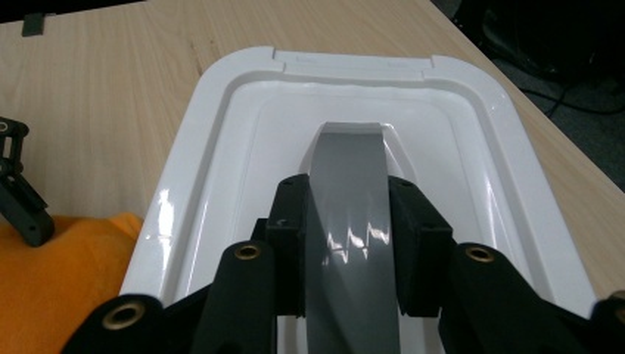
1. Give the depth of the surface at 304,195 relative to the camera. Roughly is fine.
It's 9 cm away.
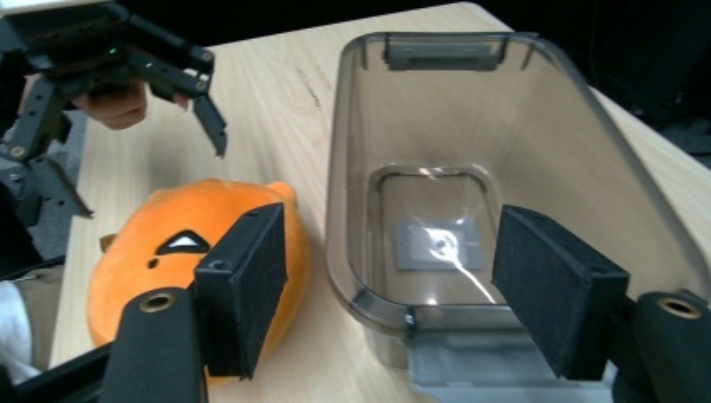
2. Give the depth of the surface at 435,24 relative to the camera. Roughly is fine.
It's 58 cm away.
